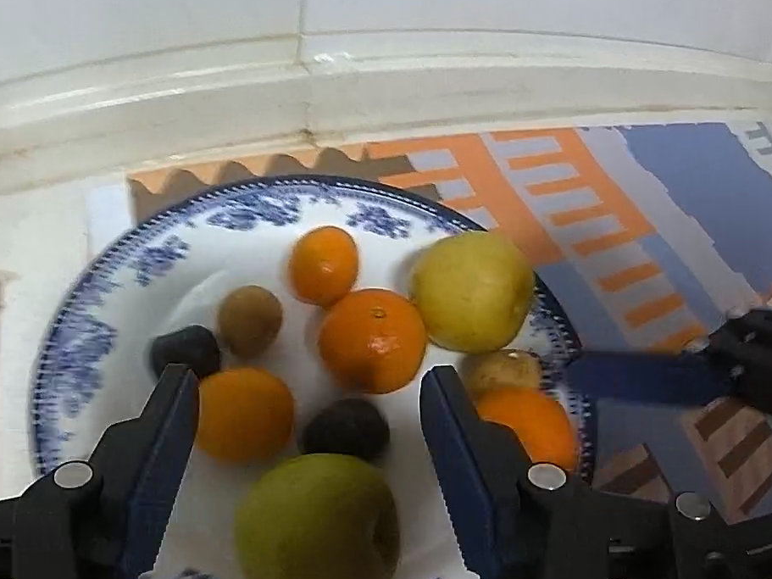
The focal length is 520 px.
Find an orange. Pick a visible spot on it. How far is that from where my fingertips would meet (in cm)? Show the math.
Where the fingertips would meet: at (308, 379), depth ≈ 13.1 cm
Orange: at (374, 340), depth ≈ 17.6 cm
Forward = object depth − fingertip depth = 17.6 − 13.1 = 4.5 cm
Right of the fingertips ≈ 2.3 cm
Down from the fingertips ≈ -0.2 cm
Total distance = √(forward² + right² + down²) = √(4.5² + 2.3² + (-0.2)²) = 5.1 cm
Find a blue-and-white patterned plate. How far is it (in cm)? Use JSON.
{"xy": [167, 275], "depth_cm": 22.1}
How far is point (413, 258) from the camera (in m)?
0.238
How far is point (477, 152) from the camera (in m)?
0.307
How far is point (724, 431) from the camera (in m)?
0.179
